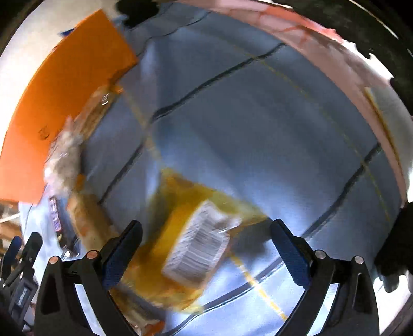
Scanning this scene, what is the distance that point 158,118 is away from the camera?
13.4cm

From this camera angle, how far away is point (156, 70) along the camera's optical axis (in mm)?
155

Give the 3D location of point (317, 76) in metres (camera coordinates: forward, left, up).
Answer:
(0.120, -0.118, 0.099)

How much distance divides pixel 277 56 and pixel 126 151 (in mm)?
187

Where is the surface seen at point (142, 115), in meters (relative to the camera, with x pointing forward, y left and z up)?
(0.140, 0.062, 0.051)

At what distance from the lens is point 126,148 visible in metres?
0.134

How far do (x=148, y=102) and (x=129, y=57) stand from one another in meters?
0.096

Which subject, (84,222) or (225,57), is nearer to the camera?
(84,222)

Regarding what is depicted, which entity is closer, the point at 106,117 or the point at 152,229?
the point at 152,229

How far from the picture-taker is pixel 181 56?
0.155 m

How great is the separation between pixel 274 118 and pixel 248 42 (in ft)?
0.377

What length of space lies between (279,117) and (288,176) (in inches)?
1.90

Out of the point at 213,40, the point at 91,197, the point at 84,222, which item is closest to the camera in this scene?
the point at 84,222

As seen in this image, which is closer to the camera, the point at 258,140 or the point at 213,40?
the point at 258,140

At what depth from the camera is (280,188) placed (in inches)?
4.04

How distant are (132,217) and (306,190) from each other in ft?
0.448

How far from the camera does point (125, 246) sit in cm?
7.8

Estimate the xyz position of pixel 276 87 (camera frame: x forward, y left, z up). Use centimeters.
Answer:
(12.2, -6.3, 7.3)

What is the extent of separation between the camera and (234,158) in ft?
0.368

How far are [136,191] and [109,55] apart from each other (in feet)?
0.566

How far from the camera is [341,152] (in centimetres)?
9.9

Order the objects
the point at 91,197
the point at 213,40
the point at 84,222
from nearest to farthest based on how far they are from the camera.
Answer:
the point at 84,222, the point at 91,197, the point at 213,40

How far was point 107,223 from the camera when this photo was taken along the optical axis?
0.118 metres
